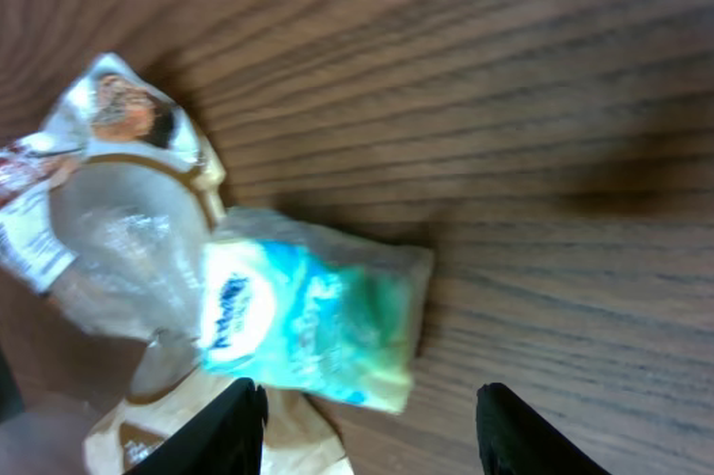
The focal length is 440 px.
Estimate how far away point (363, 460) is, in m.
0.201
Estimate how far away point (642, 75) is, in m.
0.104
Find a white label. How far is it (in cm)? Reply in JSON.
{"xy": [19, 242], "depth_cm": 19.1}
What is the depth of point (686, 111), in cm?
10.2
